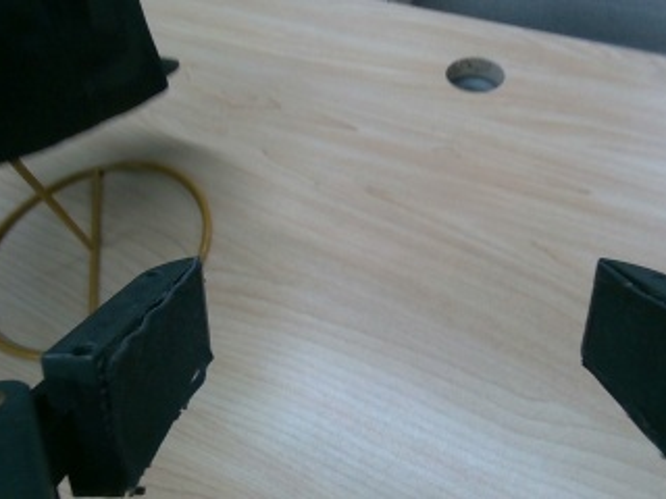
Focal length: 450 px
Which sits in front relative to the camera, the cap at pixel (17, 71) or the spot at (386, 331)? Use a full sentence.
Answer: For the cap at pixel (17, 71) versus the spot at (386, 331), closer to the camera is the cap at pixel (17, 71).
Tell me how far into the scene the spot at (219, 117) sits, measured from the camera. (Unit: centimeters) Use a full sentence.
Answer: The distance from the camera to the spot at (219, 117) is 38.4 cm.
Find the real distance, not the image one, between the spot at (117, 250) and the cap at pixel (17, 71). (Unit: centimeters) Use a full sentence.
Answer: The distance separating the spot at (117, 250) and the cap at pixel (17, 71) is roughly 18.8 cm.
